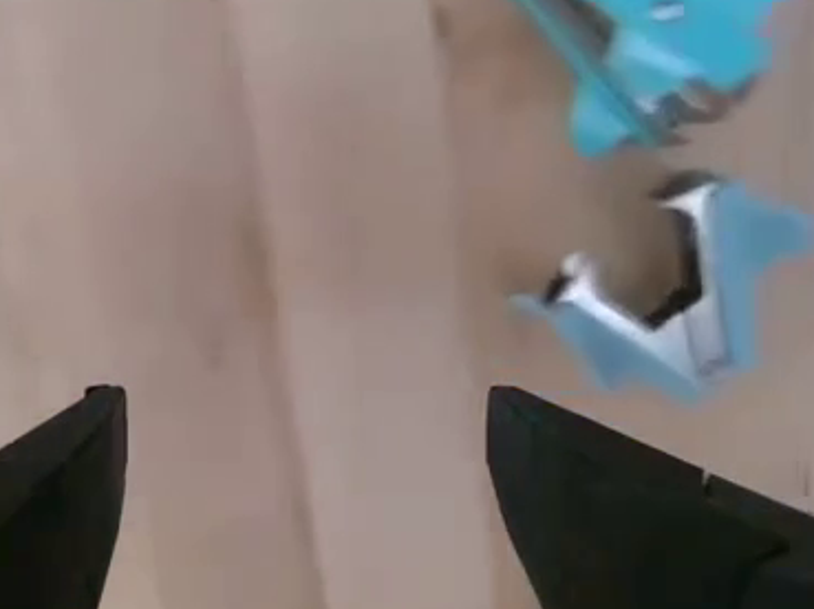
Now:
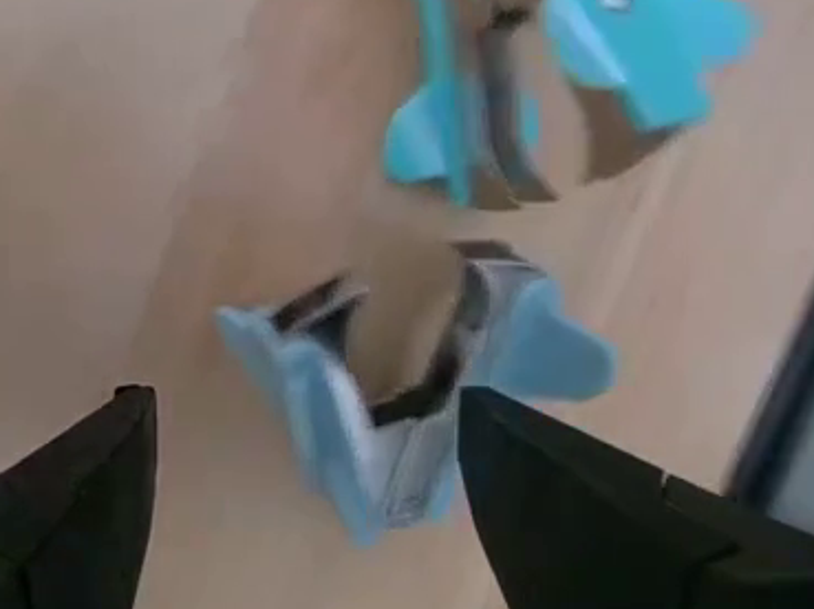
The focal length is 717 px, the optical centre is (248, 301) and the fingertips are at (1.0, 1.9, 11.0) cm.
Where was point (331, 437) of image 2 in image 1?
[617, 351]
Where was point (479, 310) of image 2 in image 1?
[691, 223]
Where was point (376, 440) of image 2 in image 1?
[660, 336]
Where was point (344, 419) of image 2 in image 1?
[624, 334]
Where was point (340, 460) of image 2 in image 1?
[637, 365]
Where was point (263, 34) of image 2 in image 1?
[454, 115]
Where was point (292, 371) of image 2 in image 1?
[565, 325]
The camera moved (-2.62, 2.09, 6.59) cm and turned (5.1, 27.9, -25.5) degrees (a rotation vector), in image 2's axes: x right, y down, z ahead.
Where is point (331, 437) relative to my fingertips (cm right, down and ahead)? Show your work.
Same point in image 1: (617, 351)
Lens distortion: small
Corrected for the turn = (617, 351) rotated by (-5.1, -27.9, 25.5) degrees = (188, 475)
Shift in x = 188 - 331 = -143 px
Pixels from centre = 188 - 248 = -60 px
Depth = (focal length * move right - pixels from centre * move ahead) / shift = (717 * (-2.62) - (-60) * 6.59) / (-143) = (-1878.54 - (-395.4)) / (-143) = -1483.14 / (-143) = 10.4 cm
Right of the camera = (x - centre x) * depth / focal length = (331 - 248) * 10.4 / 717 = 1.2 cm
Down from the camera = (y - centre y) * depth / focal length = (437 - 301) * 10.4 / 717 = 2.0 cm
Offset = (right, down, depth) - fingertips = (1.2, 2.0, 10.4) - (1.0, 1.9, 11.0) = (0.2, 0.1, -0.6) cm
Between the fingers? yes
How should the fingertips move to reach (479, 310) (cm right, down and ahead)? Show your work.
Same point in image 1: (691, 223)
Lens distortion: small
Corrected for the turn = (691, 223) rotated by (-5.1, -27.9, 25.5) degrees = (285, 392)
Shift in x = 285 - 479 = -194 px
Pixels from centre = 285 - 248 = 37 px
Depth = (focal length * move right - pixels from centre * move ahead) / shift = (717 * (-2.62) - 37 * 6.59) / (-194) = (-1878.54 - 243.83) / (-194) = -2122.37 / (-194) = 10.9 cm
Right of the camera = (x - centre x) * depth / focal length = (479 - 248) * 10.9 / 717 = 3.5 cm
Down from the camera = (y - centre y) * depth / focal length = (310 - 301) * 10.9 / 717 = 0.1 cm
Offset = (right, down, depth) - fingertips = (3.5, 0.1, 10.9) - (1.0, 1.9, 11.0) = (2.5, -1.8, -0.1) cm
Between the fingers? maybe
